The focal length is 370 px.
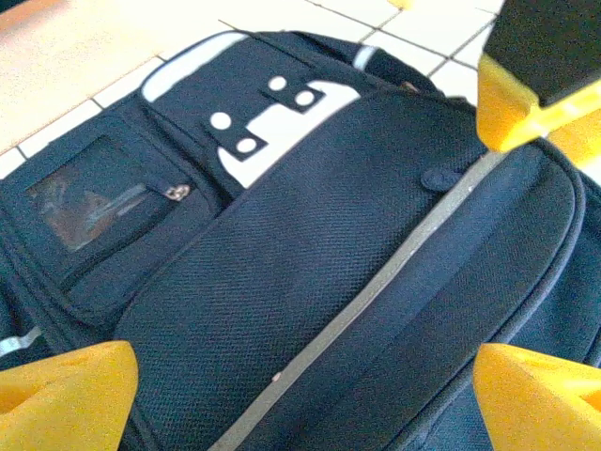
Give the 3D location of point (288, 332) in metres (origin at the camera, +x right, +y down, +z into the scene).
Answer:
(-0.005, 0.050, 0.176)

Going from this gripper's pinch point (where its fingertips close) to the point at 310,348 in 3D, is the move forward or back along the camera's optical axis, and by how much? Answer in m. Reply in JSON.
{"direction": "forward", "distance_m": 0.075}

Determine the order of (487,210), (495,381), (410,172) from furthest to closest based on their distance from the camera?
(410,172), (487,210), (495,381)

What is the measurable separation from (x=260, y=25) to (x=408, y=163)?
0.372m

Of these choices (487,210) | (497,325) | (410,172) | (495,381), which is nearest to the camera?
(495,381)

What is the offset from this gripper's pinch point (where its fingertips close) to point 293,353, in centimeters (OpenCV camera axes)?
(-0.4, 2.4, 7.7)

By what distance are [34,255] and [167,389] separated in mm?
148

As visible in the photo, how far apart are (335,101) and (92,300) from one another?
21.2 cm

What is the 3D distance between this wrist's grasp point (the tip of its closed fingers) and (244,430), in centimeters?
8.3

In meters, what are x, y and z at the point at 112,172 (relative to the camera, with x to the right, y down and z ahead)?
(-0.140, -0.042, 0.277)

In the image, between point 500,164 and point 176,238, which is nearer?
point 500,164

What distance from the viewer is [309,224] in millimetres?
206

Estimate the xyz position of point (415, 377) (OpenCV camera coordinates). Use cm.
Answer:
(4.8, 6.1, 15.1)

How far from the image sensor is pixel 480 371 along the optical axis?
0.093 m

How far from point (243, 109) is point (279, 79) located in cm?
4.2

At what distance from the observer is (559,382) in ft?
0.236

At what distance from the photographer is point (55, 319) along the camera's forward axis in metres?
0.217

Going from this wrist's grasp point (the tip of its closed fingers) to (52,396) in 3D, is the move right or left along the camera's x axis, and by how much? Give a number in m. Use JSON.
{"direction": "left", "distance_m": 0.045}

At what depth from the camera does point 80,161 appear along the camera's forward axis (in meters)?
0.288

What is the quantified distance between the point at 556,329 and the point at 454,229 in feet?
0.208

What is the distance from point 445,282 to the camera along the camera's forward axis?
0.170 m

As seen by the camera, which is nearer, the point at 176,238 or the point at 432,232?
the point at 432,232

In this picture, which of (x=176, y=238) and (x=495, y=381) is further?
(x=176, y=238)

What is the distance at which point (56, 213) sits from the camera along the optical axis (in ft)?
0.859

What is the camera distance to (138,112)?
310 mm

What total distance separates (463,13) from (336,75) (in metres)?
0.261

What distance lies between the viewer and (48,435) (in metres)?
0.061
